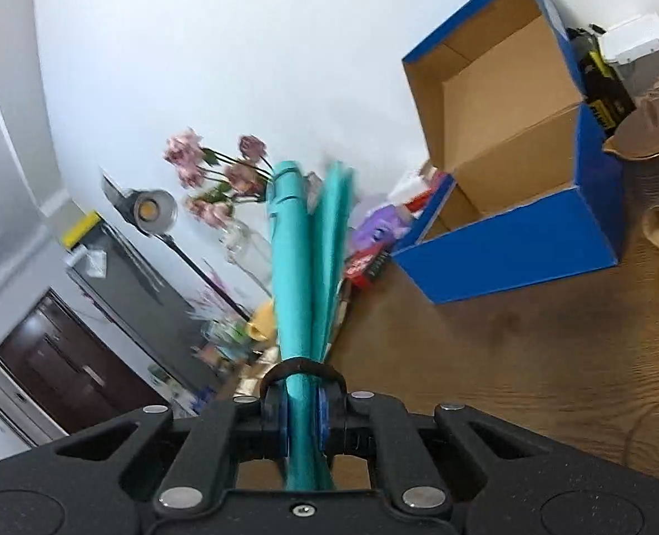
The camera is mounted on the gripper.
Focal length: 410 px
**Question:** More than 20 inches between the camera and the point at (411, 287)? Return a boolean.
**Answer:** true

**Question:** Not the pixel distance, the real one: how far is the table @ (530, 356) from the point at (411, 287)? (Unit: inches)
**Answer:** 13.0

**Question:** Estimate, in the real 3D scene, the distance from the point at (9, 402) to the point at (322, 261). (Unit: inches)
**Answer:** 175.0

